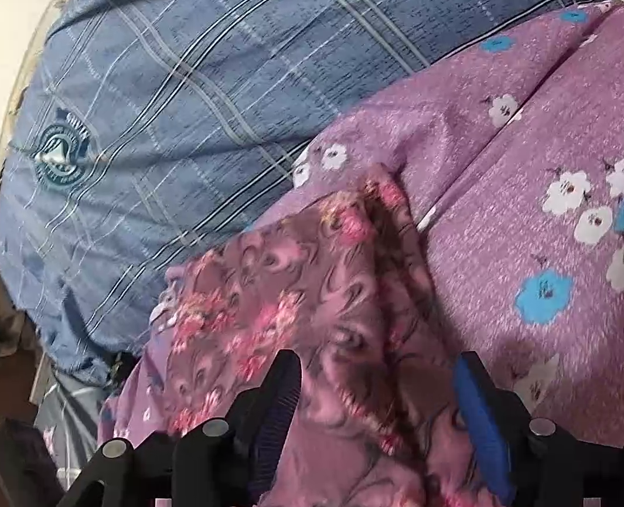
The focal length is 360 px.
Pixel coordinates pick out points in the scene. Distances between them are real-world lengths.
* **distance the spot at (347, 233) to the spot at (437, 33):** 18.5 centimeters
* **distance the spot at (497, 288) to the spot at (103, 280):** 52.2 centimeters
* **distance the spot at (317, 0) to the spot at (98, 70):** 26.2 centimeters
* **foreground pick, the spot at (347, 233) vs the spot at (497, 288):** The spot at (497, 288)
